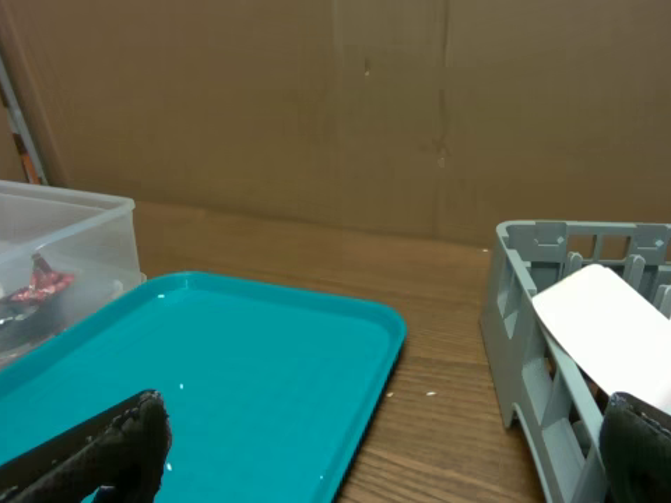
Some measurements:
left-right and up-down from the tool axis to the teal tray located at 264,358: 4.3 inches to the left and 7.4 inches down.
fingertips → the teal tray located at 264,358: 13.3 inches.
